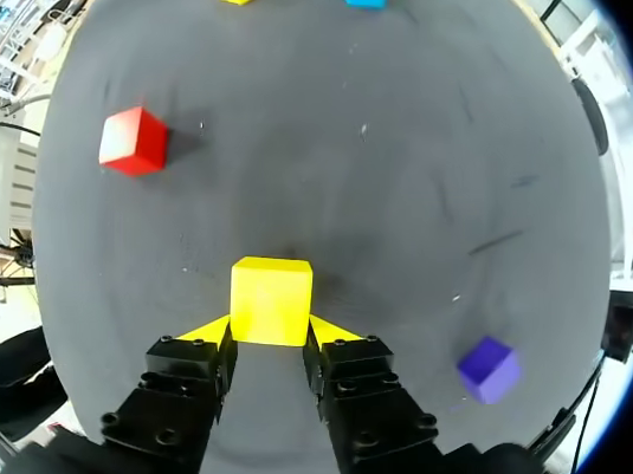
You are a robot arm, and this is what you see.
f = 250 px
- the spot at (278, 270) z-depth: 9.4 centimeters.
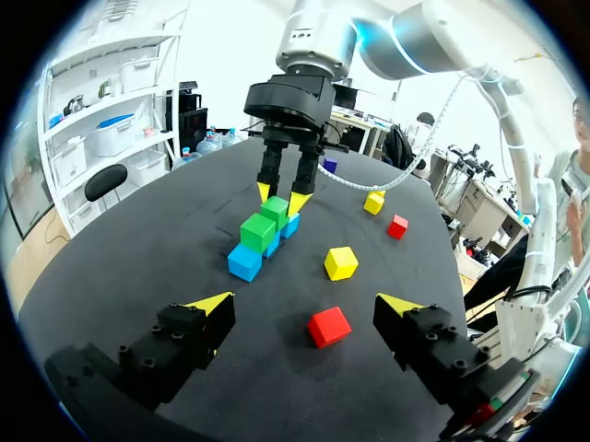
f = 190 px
- the yellow cube at (342, 263) z-depth: 22.9 centimeters.
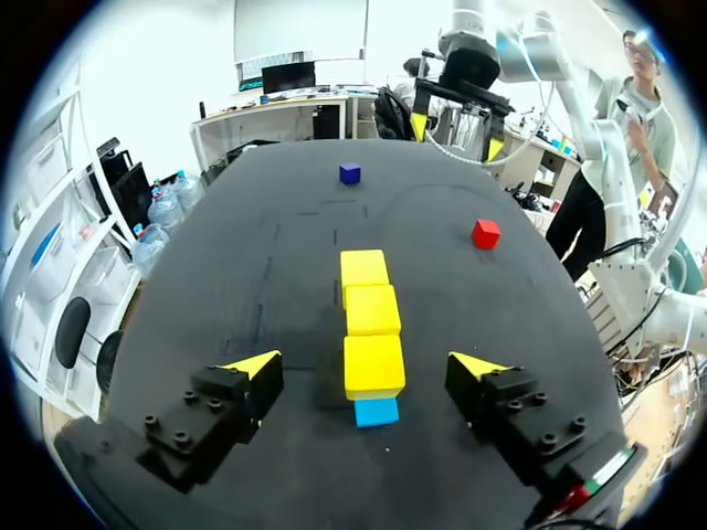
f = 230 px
- the purple cube at (349, 172) z-depth: 40.0 centimeters.
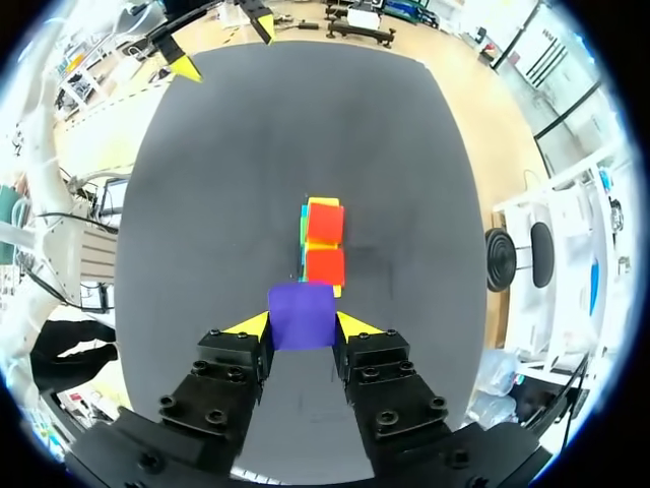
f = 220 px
- the purple cube at (302, 315) z-depth: 10.2 centimeters.
